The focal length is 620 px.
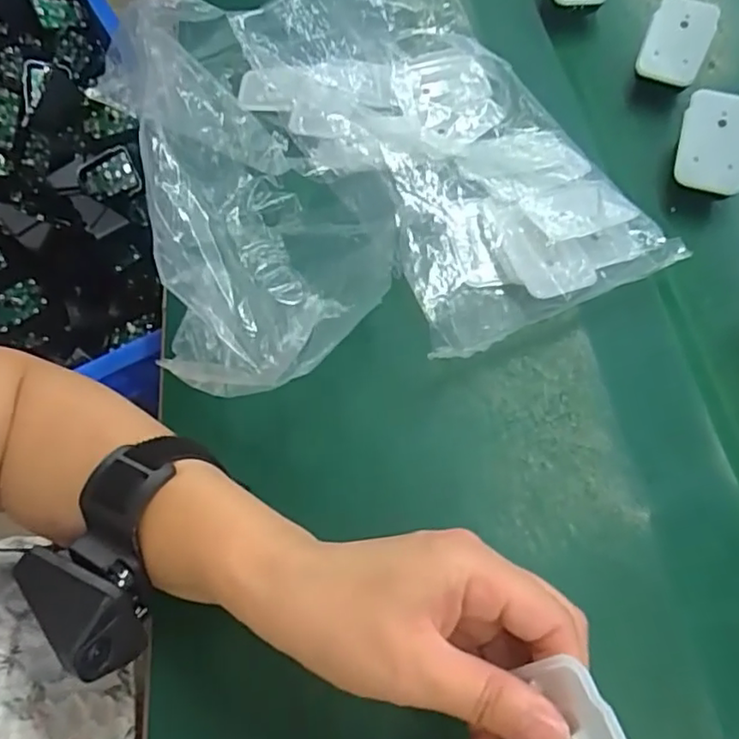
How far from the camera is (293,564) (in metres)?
0.228

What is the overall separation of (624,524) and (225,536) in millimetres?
193

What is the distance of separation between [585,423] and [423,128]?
0.220 meters

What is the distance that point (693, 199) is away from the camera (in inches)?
15.71

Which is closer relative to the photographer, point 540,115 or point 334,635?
point 334,635

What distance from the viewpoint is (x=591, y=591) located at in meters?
0.298

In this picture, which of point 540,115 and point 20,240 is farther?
point 20,240

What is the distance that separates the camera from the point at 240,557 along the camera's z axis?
0.234 m

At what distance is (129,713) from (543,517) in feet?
0.768

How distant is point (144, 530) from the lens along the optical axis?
0.824 ft

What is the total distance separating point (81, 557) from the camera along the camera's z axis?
25.9cm

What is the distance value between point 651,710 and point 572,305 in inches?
7.87

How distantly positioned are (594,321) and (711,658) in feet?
0.581

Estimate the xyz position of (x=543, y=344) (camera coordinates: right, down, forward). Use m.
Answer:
(0.102, -0.015, 0.364)

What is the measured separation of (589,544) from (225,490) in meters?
0.177

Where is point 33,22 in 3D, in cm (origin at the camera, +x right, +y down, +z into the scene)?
(-37.0, -38.2, 66.0)

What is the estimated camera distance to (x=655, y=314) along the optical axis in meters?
0.362

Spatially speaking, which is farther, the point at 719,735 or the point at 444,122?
the point at 444,122

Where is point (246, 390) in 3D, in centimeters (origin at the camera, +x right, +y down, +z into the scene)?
(-6.1, 1.0, 30.6)

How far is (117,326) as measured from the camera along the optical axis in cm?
61.0

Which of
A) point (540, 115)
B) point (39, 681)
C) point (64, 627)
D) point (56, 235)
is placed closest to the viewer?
point (64, 627)

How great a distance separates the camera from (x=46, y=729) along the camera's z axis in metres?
0.288

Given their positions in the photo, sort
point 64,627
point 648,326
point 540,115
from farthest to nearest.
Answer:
point 540,115, point 648,326, point 64,627
